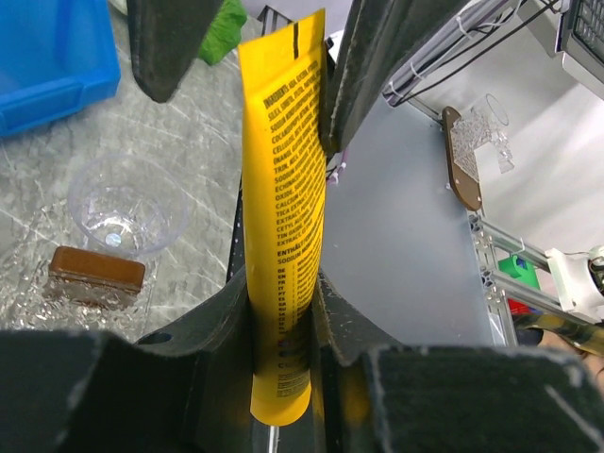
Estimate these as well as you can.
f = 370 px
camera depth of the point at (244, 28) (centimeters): 59.3
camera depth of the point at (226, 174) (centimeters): 45.6
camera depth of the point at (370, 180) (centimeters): 61.6
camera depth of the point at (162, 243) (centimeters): 37.4
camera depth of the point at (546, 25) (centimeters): 59.8
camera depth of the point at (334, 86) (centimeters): 8.1
